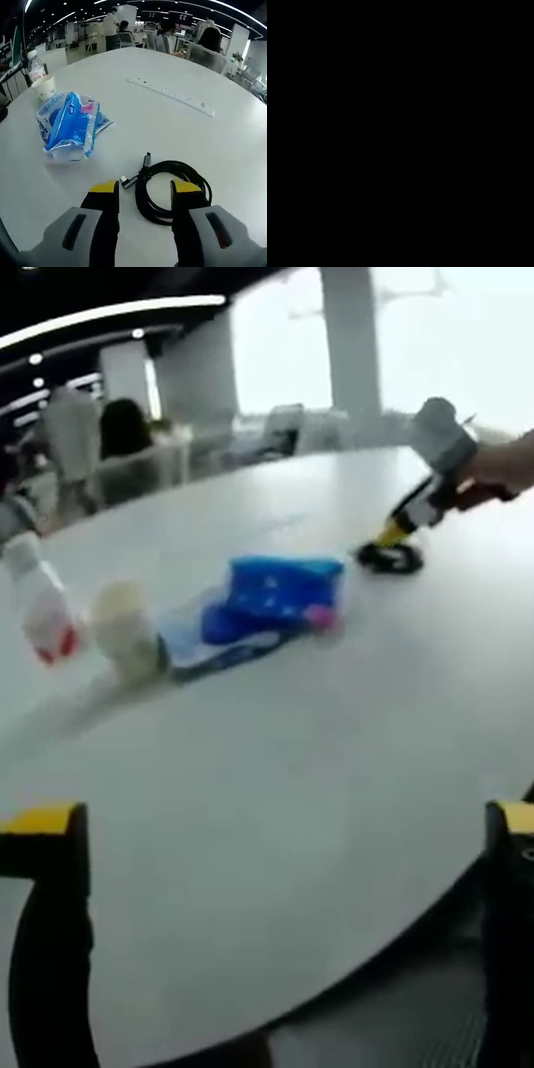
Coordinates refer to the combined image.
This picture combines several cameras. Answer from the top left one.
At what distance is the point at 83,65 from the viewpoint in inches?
19.29

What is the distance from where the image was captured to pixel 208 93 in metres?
0.347

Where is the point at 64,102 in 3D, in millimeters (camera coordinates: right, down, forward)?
(-123, -52, 179)

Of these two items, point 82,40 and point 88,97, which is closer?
point 88,97

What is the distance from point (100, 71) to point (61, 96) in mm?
222

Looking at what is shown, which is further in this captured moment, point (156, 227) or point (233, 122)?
point (233, 122)

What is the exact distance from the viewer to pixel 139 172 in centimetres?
15.9

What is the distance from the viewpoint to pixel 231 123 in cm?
25.2

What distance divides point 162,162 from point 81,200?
139 millimetres

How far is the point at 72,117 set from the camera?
18.3cm

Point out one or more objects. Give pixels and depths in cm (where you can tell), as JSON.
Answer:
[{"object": "pale cup", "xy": [45, 87]}, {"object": "white table", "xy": [243, 145], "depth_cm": 20.2}, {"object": "clear bottle", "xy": [36, 64]}, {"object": "black coiled cable", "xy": [172, 164]}, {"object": "white power strip", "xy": [170, 96], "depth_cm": 31.2}, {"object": "crumpled blue packet", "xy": [68, 125], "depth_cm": 16.6}]

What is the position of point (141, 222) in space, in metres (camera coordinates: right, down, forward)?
(0.007, 0.119, 0.123)

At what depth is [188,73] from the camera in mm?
457

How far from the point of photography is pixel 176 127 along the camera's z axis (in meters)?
0.234

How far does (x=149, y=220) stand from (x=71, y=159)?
5.25 inches

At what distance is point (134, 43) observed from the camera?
2.050m

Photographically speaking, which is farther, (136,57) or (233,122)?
(136,57)

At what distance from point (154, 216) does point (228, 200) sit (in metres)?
0.133
